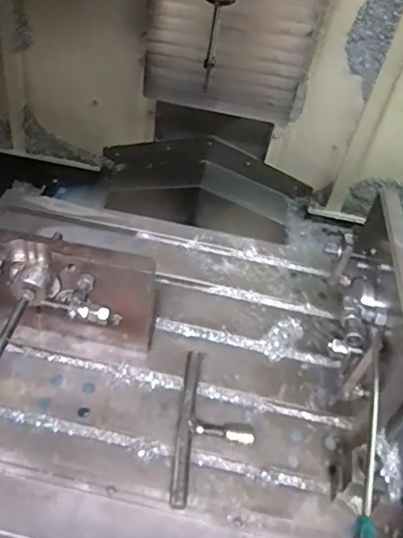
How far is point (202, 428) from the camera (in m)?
0.754
